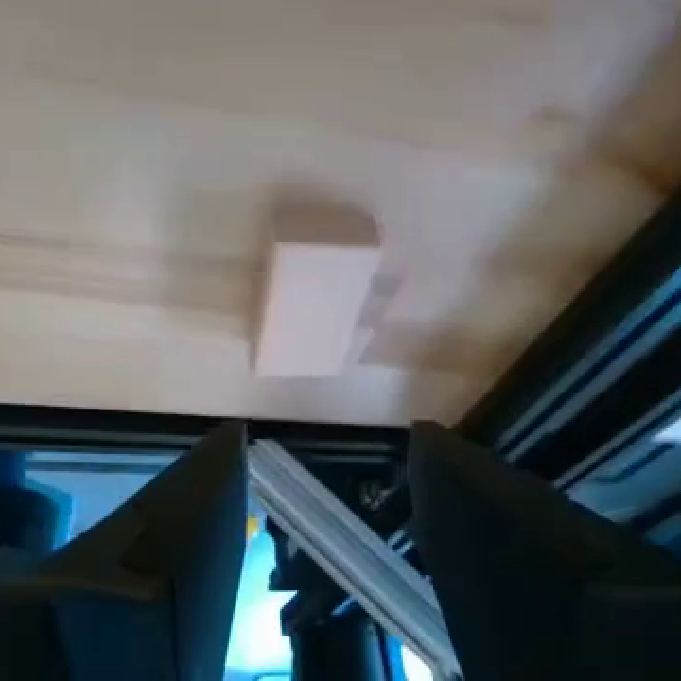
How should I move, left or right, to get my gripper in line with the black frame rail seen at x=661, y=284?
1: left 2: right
2
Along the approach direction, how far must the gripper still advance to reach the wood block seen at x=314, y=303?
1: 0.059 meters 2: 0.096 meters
2
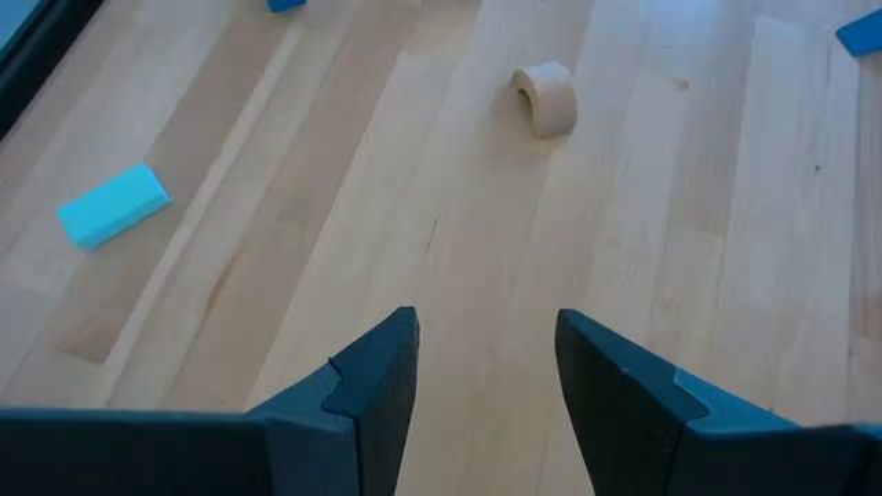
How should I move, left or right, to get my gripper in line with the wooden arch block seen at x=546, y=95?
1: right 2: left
1
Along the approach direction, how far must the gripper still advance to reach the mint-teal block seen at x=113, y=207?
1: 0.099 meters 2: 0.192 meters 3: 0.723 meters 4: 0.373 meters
2
